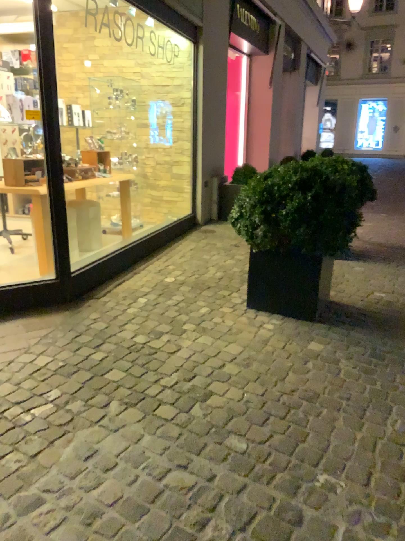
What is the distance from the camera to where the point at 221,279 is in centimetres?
383

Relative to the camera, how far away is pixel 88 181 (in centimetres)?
432

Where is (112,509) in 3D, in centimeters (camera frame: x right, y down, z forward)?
(-30, 81, 149)

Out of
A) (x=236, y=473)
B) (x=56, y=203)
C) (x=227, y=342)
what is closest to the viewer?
(x=236, y=473)

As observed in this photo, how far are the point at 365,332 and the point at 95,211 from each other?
9.71 ft

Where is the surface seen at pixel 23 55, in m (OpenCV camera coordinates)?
(-1.76, -2.06, 4.44)

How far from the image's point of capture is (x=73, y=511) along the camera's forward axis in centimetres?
148

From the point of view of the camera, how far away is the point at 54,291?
3.14 metres

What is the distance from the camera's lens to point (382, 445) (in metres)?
1.86

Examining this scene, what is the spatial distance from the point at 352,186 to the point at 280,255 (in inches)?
25.4

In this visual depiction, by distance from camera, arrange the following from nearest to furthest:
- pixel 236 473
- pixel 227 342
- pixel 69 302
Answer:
1. pixel 236 473
2. pixel 227 342
3. pixel 69 302

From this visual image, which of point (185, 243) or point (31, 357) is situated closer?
point (31, 357)

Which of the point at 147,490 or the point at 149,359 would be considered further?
the point at 149,359

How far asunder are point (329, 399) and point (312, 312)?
0.89 metres

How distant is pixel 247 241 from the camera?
9.96 feet

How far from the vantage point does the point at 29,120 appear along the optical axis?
410 centimetres

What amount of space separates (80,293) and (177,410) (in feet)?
5.25

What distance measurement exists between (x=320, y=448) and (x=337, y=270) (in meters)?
2.52

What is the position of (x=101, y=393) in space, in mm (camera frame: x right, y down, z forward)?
(-476, 608, 2135)

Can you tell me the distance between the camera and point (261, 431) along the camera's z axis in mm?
1916

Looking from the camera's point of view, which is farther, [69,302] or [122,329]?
[69,302]

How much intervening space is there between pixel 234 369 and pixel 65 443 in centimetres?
95

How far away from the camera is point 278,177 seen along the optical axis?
2.94 metres
